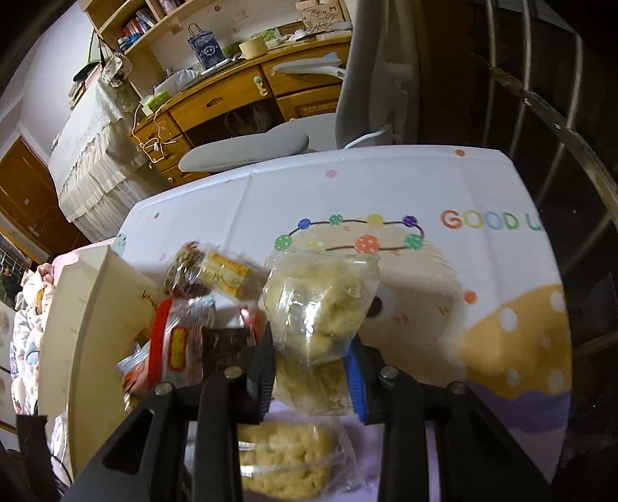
Give me the direct distance from the point at (x=201, y=435) to the point at (x=379, y=89). I need it in cm. Don't use digits. -> forty-two centimetres
Looking at this photo, what's the depth of the point at (x=139, y=176)? I need it in cm. Don't use digits. -> one hundred five centimetres
Hey, which is nearer the camera, the point at (x=201, y=435) or the point at (x=464, y=138)? -> the point at (x=201, y=435)
Checking: how far is the point at (x=379, y=89) from my camera right now? I need it in cm. Don't use digits. -> twenty-eight centimetres
Find which of the point at (x=469, y=218) and the point at (x=335, y=345) lies farther from the camera. -> the point at (x=469, y=218)
Is the point at (x=386, y=394) in excess of 5 centimetres from the lens? -> yes
